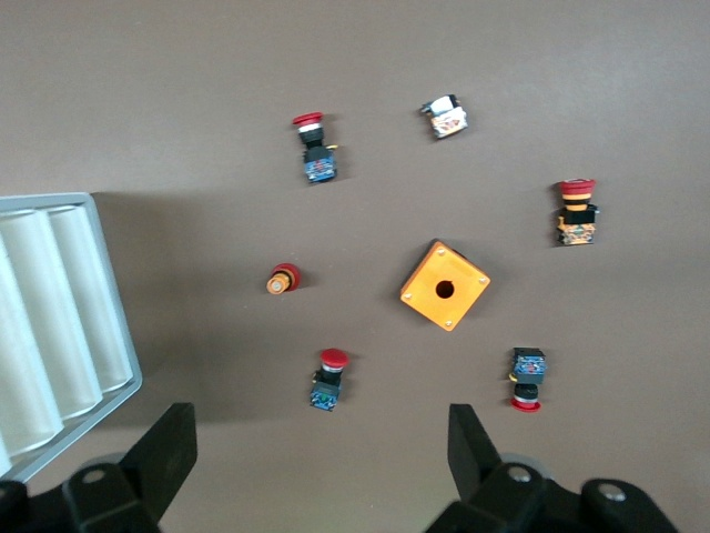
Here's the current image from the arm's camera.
Prompt: From where this photo was taken, how far away is the point at (159, 209)?
Response: Depth: 22.3 inches.

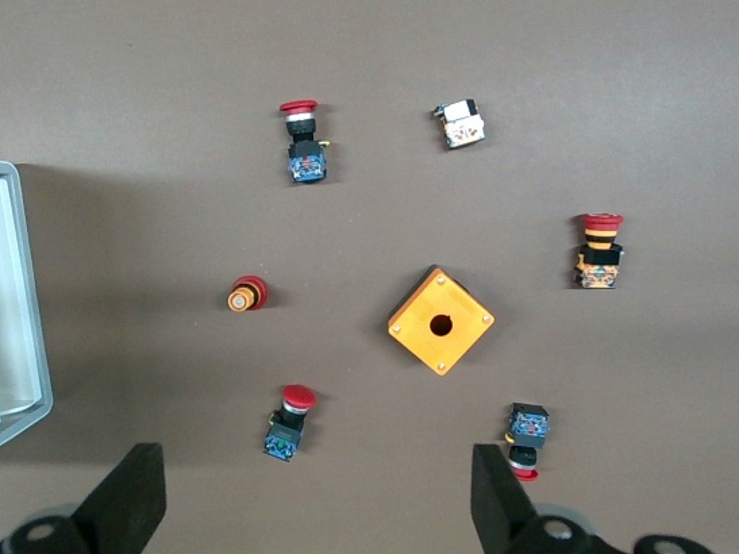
Prompt: From where this photo was taken, how far away is the point at (723, 281)?
Response: Depth: 21.7 inches.

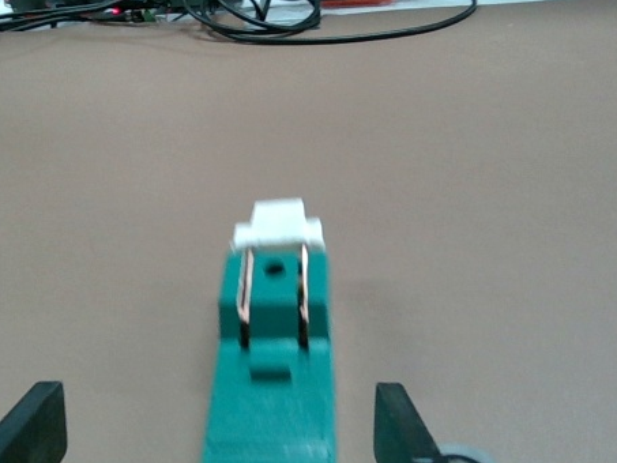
Prompt: From where this photo was taken, how far away is the point at (181, 294)?
Response: Depth: 10.3 inches.

